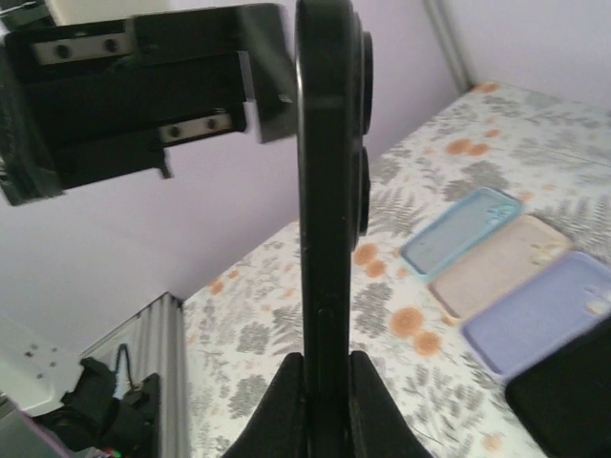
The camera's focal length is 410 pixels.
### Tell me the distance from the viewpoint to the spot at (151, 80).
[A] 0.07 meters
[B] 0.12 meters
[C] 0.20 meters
C

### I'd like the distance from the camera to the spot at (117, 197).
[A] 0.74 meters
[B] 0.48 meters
A

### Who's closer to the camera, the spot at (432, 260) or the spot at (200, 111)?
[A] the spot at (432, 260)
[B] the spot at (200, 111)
B

